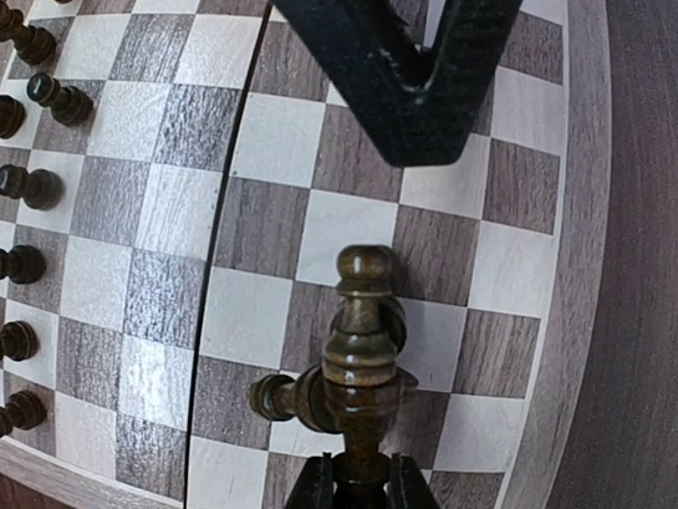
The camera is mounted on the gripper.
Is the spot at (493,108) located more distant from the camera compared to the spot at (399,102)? yes
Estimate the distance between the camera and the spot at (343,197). 0.139 m
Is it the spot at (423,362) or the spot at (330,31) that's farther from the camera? the spot at (423,362)
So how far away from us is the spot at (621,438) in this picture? 0.165 m
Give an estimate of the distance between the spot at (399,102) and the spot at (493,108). 0.088 m
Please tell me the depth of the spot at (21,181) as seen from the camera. 0.115 m
